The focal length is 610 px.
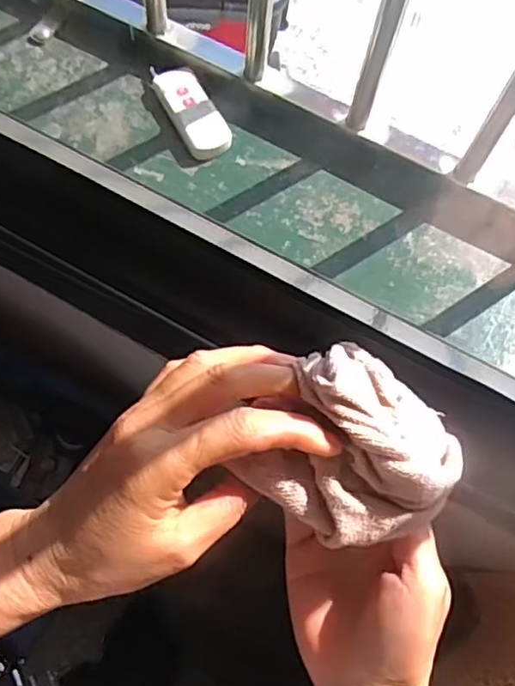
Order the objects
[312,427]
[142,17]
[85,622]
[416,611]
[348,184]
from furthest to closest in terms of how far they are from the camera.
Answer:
[85,622]
[142,17]
[348,184]
[416,611]
[312,427]

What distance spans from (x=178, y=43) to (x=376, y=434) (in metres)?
0.53

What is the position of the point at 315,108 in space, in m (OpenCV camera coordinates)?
(0.054, -0.221, 0.594)

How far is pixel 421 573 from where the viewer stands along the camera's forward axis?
0.29 meters

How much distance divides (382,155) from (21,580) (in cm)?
50.1

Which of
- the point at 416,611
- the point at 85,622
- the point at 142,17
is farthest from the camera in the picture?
the point at 85,622

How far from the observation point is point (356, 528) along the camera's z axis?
0.25m

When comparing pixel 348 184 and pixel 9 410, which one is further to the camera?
pixel 9 410

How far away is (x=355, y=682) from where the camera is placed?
0.958 ft

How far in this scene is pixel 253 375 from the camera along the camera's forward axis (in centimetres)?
25.7

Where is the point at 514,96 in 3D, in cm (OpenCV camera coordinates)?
(19.2, -18.4, 47.8)

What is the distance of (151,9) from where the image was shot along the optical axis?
24.10 inches

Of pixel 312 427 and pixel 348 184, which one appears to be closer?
pixel 312 427

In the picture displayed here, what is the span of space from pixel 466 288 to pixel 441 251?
4.3 cm

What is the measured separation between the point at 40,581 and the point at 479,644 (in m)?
0.38

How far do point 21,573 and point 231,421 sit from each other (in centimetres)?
11.4

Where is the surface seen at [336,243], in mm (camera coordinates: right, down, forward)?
(70, -87, 549)

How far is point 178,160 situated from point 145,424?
0.39 m

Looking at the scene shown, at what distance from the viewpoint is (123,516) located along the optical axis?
0.24 m

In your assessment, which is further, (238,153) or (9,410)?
(9,410)

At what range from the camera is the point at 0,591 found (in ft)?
0.82

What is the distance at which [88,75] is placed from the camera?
0.64 metres

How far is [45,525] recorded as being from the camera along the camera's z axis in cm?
26.1
